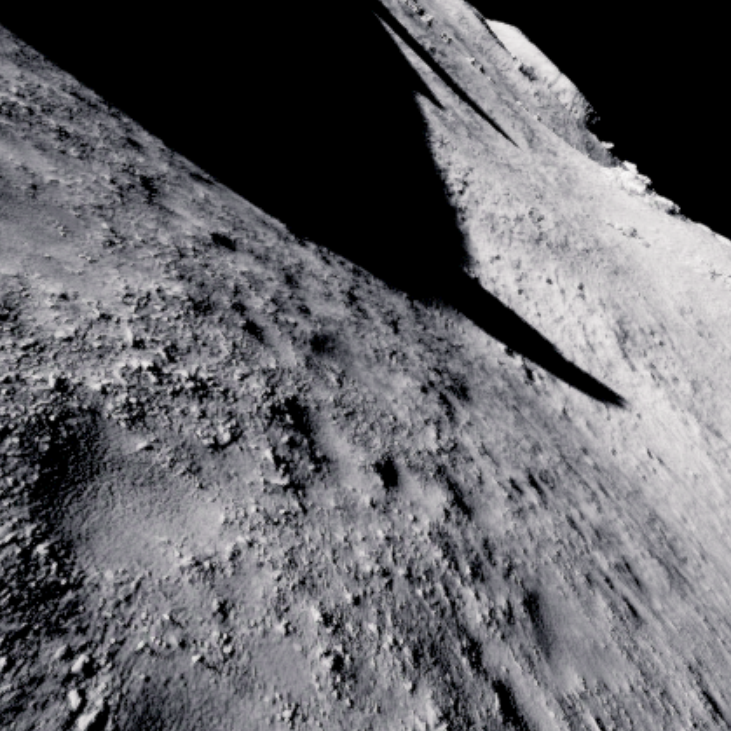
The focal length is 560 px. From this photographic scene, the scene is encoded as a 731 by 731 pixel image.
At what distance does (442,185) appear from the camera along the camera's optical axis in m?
31.8

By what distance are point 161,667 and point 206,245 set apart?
5.68 m

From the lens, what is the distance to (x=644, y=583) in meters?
7.93

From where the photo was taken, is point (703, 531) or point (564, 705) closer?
point (564, 705)

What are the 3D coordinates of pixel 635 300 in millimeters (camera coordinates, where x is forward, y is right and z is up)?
(37445, 18936, 4433)

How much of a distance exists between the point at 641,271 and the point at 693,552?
42.9 metres

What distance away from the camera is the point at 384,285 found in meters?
14.1

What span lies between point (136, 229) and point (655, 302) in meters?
42.5

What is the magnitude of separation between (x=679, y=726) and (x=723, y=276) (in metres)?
63.8

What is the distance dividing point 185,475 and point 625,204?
75600 mm

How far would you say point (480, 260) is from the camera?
26.8m

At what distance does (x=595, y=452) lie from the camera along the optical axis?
1465 cm

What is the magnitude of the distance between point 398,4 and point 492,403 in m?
72.5

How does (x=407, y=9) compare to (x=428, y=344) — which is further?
(x=407, y=9)

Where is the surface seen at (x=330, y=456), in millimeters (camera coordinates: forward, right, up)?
(4786, -273, -790)

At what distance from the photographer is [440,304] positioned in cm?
1747

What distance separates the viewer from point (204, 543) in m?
3.01

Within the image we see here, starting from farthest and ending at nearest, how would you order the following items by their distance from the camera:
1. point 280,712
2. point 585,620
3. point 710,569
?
point 710,569 > point 585,620 > point 280,712

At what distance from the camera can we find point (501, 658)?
391 centimetres

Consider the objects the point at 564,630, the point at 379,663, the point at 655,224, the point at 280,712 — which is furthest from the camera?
the point at 655,224

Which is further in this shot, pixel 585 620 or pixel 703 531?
pixel 703 531

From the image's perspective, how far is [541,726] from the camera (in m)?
3.52

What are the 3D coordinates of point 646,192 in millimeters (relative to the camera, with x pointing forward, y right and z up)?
(73581, 38154, 23124)
